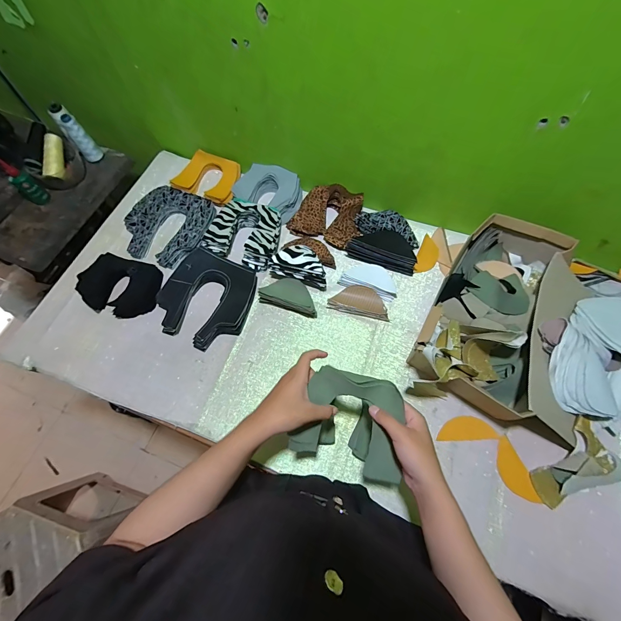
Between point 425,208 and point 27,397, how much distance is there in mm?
1678

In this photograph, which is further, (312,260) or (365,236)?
(365,236)

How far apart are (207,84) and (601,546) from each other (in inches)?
41.27

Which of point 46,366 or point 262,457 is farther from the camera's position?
point 46,366

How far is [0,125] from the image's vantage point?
28.44 inches

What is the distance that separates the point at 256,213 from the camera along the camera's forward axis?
0.679m

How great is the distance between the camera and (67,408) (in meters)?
1.285

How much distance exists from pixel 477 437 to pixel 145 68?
96.5cm

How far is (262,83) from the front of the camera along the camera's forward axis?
555 millimetres

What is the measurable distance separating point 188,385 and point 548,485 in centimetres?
63.4

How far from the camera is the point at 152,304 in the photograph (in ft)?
2.128

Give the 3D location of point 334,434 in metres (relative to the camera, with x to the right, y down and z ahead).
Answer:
(0.042, 0.215, 0.530)

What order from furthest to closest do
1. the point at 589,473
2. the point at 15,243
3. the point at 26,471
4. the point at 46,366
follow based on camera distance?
the point at 26,471, the point at 15,243, the point at 46,366, the point at 589,473

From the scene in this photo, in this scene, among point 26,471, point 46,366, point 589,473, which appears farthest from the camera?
point 26,471

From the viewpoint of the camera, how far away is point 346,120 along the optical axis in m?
0.582

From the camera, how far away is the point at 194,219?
27.70 inches

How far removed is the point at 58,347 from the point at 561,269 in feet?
3.230

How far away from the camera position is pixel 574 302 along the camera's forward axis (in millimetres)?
569

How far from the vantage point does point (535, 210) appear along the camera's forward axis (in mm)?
585

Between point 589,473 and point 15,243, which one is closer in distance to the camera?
point 589,473

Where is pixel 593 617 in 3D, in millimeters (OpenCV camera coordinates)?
(404, 438, 437)

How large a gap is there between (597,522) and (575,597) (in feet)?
0.365

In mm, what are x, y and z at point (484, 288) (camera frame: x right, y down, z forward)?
(341, -43, 601)
